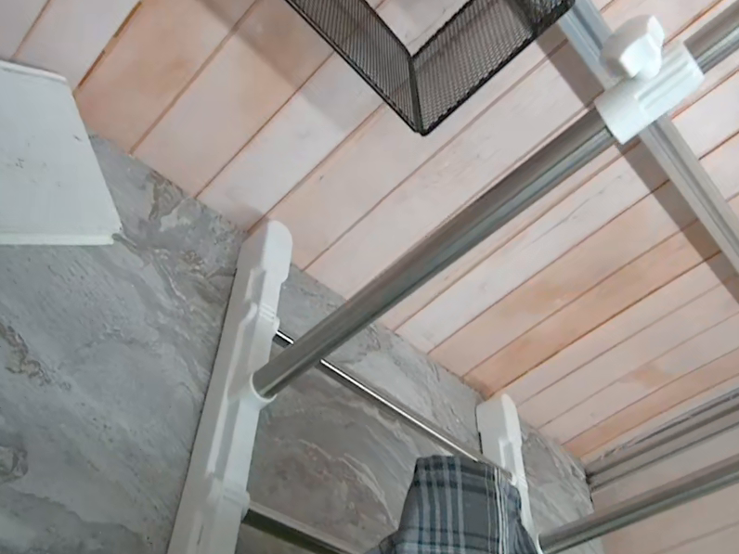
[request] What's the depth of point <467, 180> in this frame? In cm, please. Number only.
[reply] 63.7
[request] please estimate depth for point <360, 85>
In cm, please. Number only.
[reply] 56.9
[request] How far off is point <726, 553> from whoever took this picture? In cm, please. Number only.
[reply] 81.7
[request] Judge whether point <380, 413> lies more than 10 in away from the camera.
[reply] yes
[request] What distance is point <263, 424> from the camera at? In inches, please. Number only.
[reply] 21.0
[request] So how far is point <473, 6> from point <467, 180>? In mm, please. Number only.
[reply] 206
